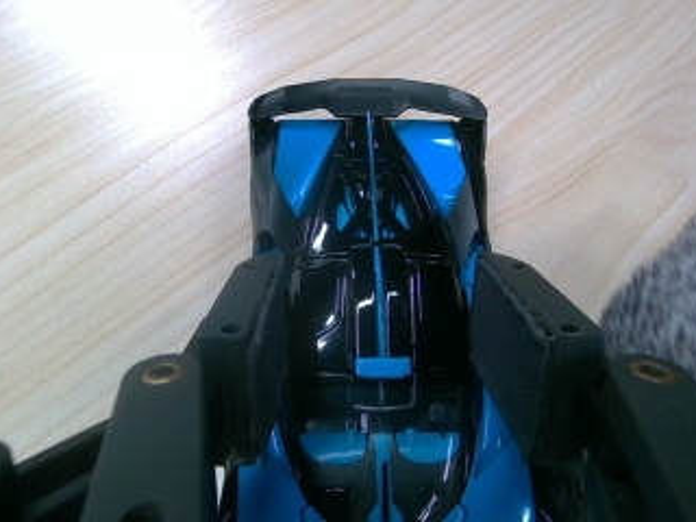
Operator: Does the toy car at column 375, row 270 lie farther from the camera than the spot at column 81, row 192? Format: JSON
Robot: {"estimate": false}
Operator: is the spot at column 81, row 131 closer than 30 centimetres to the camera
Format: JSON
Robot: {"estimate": true}
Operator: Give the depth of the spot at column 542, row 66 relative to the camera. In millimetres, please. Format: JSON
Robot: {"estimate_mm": 197}
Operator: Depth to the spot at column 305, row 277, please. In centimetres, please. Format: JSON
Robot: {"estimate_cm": 9.6}
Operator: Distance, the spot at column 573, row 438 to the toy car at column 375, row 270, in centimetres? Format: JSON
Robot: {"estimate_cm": 4.4}
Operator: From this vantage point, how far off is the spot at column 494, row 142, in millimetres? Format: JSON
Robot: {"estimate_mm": 176}
